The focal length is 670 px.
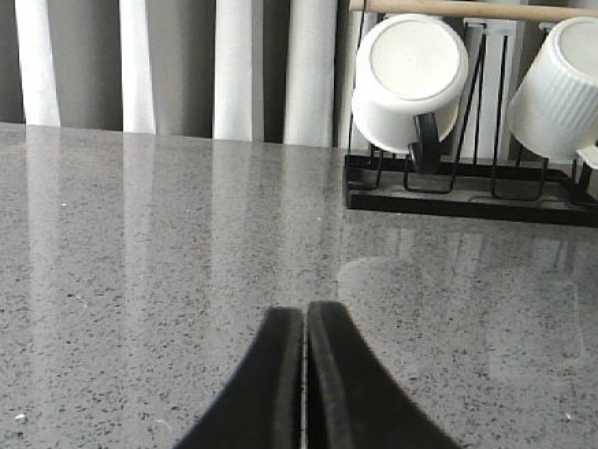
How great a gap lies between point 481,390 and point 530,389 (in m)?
0.026

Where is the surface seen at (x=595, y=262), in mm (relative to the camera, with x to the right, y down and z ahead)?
(220, 28, 500)

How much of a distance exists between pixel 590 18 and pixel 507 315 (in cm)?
26.9

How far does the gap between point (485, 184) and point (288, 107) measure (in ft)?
0.825

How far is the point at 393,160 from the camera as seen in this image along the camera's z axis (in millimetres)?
681

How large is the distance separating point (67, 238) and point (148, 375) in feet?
0.614

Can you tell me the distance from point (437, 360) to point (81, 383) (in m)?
0.180

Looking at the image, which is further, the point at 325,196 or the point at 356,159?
the point at 356,159

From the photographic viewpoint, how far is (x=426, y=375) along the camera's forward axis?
0.350m

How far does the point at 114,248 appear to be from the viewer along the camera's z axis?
0.482 m

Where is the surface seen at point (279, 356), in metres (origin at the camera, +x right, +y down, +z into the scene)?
(-0.003, 0.018, 0.095)

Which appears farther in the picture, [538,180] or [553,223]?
[538,180]

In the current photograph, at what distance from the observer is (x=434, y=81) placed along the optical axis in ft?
1.638

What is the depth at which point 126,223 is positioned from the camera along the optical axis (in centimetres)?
52.2

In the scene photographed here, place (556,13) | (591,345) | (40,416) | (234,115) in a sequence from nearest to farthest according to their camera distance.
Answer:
1. (40,416)
2. (591,345)
3. (556,13)
4. (234,115)

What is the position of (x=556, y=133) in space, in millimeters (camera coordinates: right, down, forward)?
(211, -75, 546)

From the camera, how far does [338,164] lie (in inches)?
27.57

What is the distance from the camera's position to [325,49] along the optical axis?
73.0cm

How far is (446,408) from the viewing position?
0.325 m

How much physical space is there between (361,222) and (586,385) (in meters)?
0.238

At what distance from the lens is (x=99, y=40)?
78.2 centimetres

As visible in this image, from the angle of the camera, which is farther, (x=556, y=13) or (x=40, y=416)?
(x=556, y=13)

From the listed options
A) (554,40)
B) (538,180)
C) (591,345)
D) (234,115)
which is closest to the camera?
(591,345)
